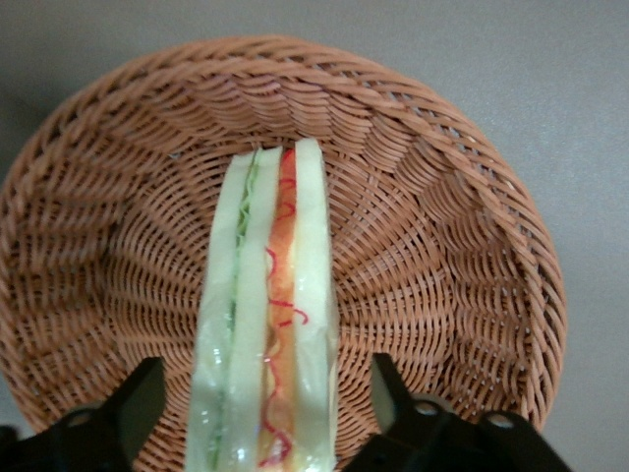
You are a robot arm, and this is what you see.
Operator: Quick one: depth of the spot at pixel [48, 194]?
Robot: 187 mm.
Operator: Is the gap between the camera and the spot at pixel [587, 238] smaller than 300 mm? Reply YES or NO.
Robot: YES.
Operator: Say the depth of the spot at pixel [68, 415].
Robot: 105 mm.
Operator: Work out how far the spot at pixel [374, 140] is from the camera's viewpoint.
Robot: 182 mm.
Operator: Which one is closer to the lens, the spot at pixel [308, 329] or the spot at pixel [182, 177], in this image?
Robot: The spot at pixel [308, 329].
